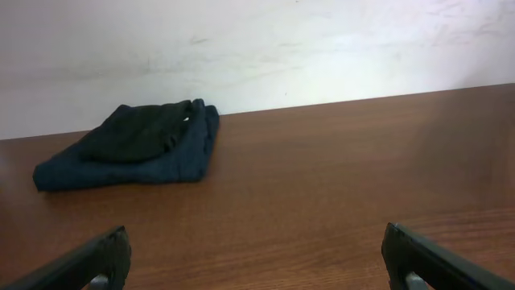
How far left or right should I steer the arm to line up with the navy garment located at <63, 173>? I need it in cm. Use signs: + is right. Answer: -29.8
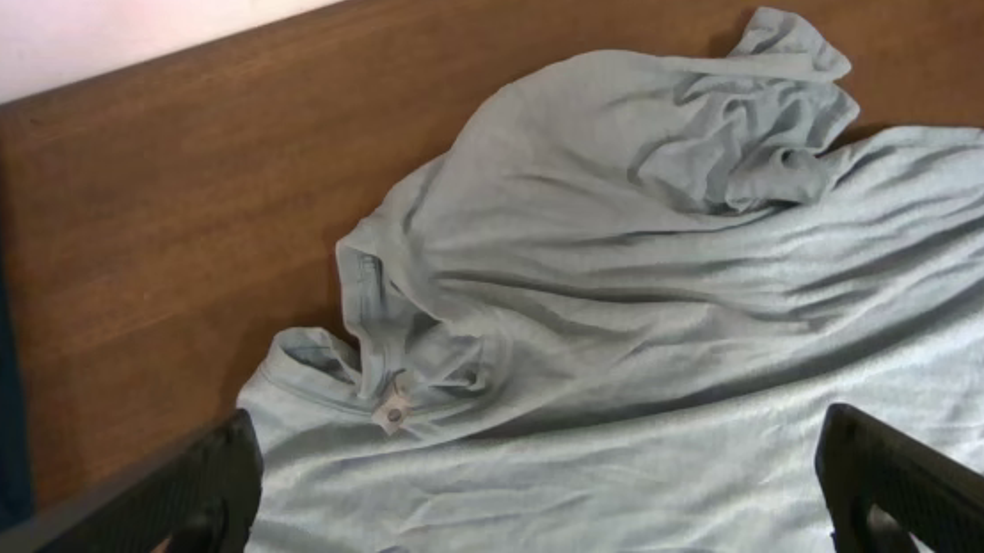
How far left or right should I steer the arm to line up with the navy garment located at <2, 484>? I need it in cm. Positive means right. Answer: -25.4
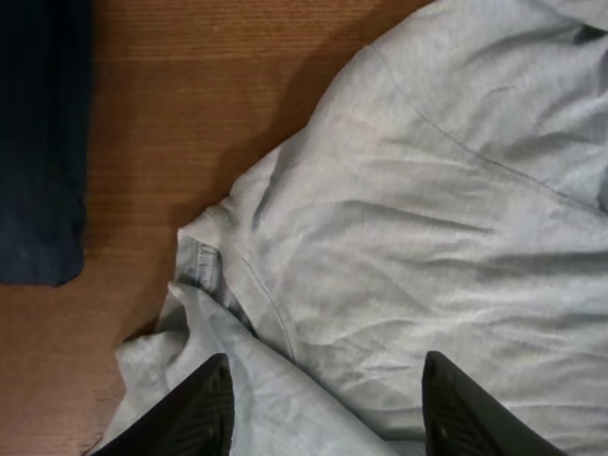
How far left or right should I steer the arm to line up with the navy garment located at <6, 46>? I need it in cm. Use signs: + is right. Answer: -13.9
